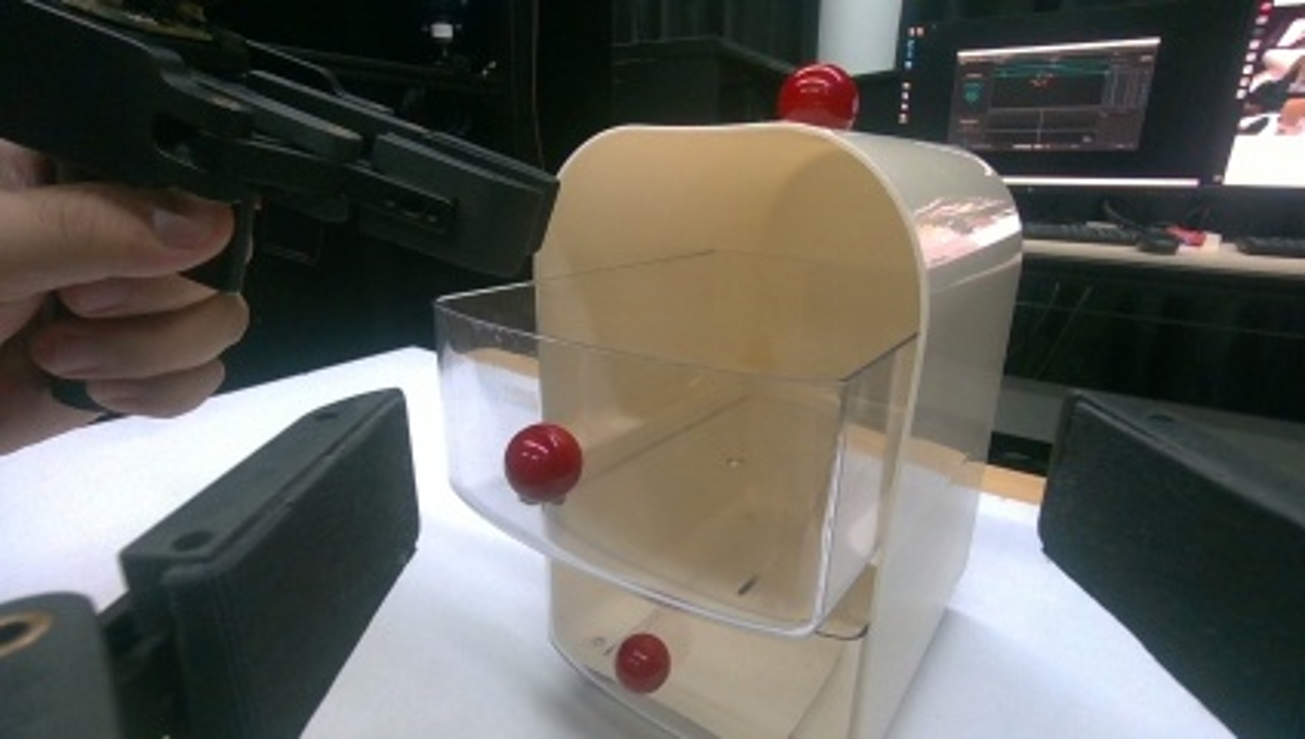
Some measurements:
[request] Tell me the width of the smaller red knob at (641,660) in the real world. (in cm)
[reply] 1.6 cm
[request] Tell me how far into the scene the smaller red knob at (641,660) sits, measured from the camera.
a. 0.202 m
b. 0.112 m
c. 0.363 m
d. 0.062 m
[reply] a. 0.202 m
